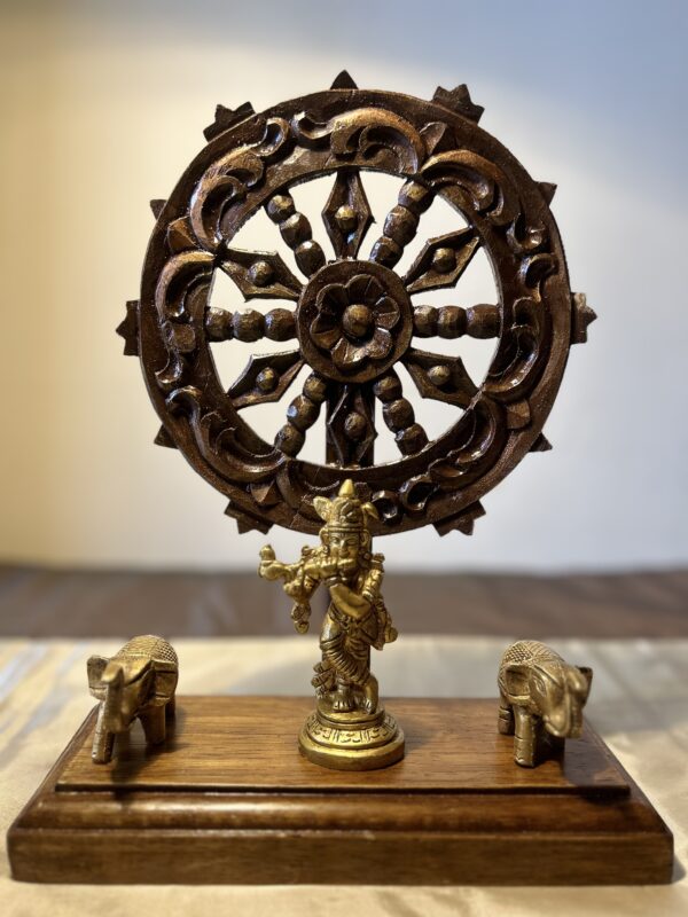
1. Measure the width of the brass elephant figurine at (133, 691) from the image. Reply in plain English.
The brass elephant figurine at (133, 691) is roughly 29mm across.
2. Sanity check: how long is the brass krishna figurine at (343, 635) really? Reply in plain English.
At full length, the brass krishna figurine at (343, 635) measures close to 86mm.
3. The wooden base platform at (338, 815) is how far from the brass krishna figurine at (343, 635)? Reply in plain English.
Between the brass krishna figurine at (343, 635) and the wooden base platform at (338, 815), the distance is 54mm.
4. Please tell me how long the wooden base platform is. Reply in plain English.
From one end to the other, the wooden base platform is roughly 187mm.
